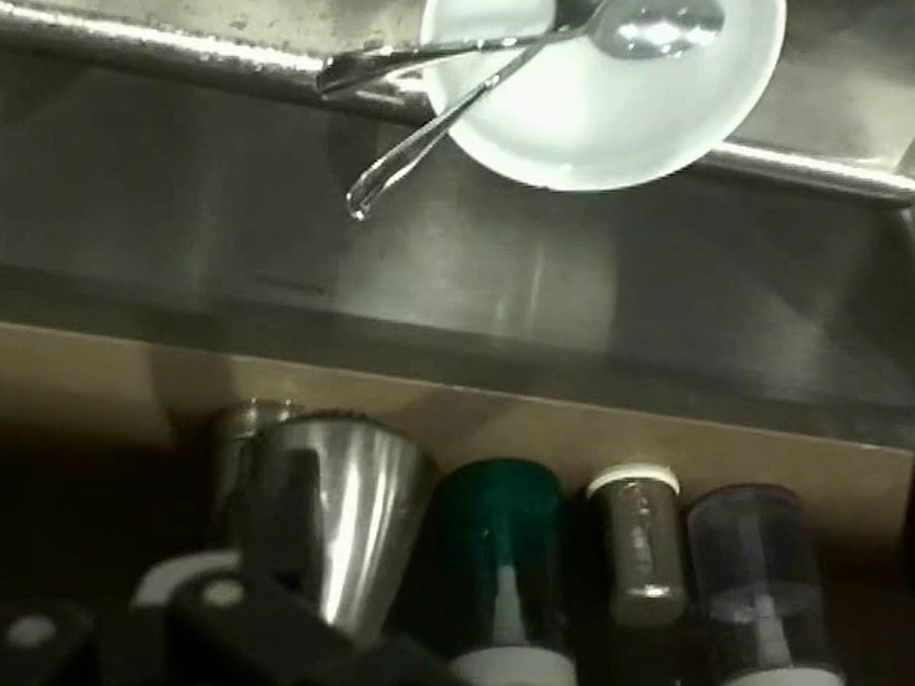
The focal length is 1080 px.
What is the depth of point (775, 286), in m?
0.587
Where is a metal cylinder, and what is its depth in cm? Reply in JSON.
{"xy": [636, 487], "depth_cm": 54.3}
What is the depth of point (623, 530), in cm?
53.3
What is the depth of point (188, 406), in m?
0.509
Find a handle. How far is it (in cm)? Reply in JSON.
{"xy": [400, 158], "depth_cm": 52.2}
